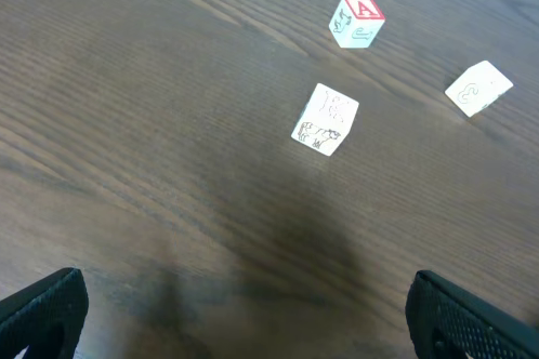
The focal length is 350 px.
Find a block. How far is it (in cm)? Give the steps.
Location: (326, 119)
Opposite edges: (312, 148), (340, 93)
Apparent size = sqrt((340 - 312)**2 + (148 - 93)**2) = 62 px
Physical size ~ 4.0 cm
Distance from the camera = focal length * physical size / apparent size = 350 * 4.0 / 62 = 22.6 cm
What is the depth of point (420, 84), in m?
0.303
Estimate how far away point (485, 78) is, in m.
0.280
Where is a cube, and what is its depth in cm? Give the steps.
Location: (483, 83)
Opposite edges: (463, 73), (491, 101)
Apparent size = sqrt((491 - 463)**2 + (101 - 73)**2) = 40 px
Physical size ~ 3.2 cm
Distance from the camera = focal length * physical size / apparent size = 350 * 3.2 / 40 = 28.0 cm
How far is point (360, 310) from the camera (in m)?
0.193
